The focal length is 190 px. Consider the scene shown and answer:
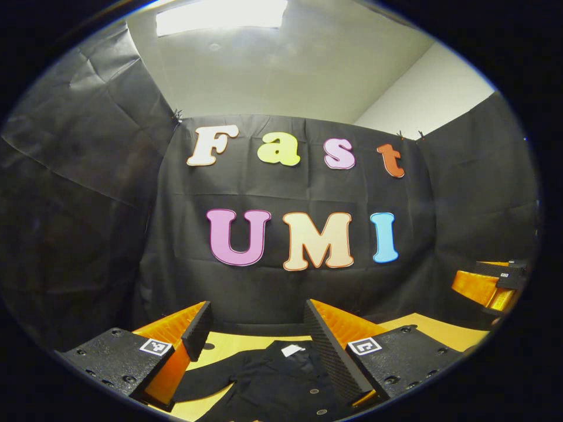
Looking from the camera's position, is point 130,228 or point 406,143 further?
point 406,143

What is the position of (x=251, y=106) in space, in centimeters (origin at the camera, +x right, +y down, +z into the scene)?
(-33.4, -151.5, 199.1)

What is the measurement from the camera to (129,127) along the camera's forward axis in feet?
1.596

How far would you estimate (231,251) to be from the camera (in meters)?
0.762

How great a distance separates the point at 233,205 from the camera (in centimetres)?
81.6

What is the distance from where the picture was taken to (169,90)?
1.478m

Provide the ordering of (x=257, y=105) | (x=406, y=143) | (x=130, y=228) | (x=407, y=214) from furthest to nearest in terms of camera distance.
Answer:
(x=257, y=105)
(x=406, y=143)
(x=407, y=214)
(x=130, y=228)

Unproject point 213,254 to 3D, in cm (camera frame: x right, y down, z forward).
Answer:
(-29.8, 22.0, 75.6)

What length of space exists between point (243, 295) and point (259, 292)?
0.074 metres

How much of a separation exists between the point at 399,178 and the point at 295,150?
614mm

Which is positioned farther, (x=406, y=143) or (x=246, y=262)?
(x=406, y=143)

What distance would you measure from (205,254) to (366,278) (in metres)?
0.758

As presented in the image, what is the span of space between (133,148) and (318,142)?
931 mm

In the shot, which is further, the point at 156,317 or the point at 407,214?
the point at 407,214

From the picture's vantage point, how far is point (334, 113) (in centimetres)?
209.3

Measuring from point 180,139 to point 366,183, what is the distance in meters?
1.082

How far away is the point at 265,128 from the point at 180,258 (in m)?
0.922

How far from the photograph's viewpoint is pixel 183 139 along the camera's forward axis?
91.5cm

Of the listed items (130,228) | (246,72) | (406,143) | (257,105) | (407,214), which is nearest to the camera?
(130,228)

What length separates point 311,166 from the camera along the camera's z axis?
0.911 meters

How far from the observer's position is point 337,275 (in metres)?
0.763

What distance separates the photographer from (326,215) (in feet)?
2.718

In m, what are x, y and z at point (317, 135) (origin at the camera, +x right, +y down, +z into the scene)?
(0.218, -0.491, 0.981)
